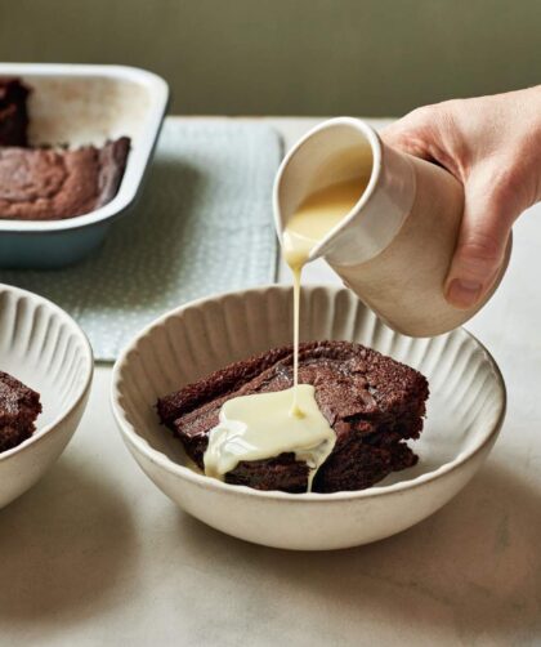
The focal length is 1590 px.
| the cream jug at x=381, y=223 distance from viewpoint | 23 inches |
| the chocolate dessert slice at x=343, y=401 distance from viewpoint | 26 inches |
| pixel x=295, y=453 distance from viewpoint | 25 inches |
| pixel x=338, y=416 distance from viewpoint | 25 inches |
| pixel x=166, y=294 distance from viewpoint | 33 inches |
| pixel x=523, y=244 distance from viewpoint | 35 inches |
